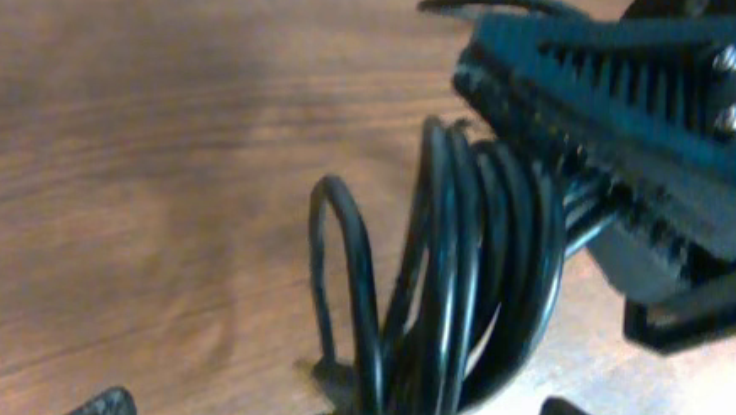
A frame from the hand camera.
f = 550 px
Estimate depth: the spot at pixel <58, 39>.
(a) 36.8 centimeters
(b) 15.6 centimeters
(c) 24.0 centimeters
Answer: c
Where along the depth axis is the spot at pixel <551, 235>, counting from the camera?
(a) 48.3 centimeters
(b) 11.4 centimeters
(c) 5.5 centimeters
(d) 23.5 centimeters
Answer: b
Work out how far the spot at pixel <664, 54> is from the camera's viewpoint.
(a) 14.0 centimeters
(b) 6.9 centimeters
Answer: a
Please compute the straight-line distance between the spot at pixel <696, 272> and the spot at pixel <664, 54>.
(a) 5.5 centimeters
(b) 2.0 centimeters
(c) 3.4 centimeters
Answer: a
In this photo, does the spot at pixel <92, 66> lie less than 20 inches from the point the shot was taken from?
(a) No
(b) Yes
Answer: b
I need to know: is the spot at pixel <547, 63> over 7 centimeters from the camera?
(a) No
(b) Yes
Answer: b
